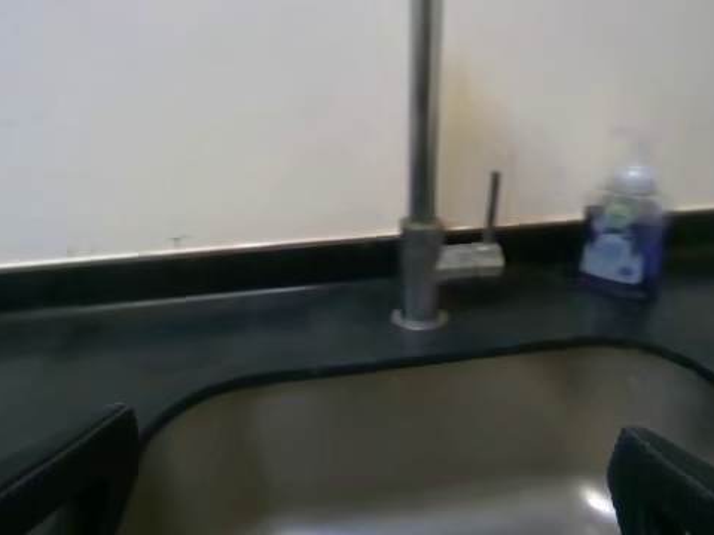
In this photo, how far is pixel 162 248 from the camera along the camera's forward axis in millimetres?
480

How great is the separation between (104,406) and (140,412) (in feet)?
0.10

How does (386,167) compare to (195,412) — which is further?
(386,167)

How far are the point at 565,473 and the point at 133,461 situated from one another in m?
0.45

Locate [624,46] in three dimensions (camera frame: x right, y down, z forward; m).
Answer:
(0.255, -0.211, 0.454)

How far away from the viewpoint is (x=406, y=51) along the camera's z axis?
1.424ft

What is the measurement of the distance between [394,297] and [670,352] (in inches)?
9.30

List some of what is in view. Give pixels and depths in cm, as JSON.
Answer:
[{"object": "soap bottle", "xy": [624, 231], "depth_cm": 43.4}]

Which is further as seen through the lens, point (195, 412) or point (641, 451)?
point (195, 412)

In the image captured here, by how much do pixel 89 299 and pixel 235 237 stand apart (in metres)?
0.15

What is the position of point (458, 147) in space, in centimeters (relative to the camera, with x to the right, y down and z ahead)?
(10.0, -11.7, 47.4)

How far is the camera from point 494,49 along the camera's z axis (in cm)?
44.2

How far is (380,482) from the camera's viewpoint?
426 millimetres

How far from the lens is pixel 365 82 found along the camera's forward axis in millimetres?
441

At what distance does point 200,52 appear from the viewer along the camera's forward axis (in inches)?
16.38

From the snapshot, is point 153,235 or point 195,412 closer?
point 195,412

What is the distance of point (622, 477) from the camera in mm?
93

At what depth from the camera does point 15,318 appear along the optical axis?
468 mm
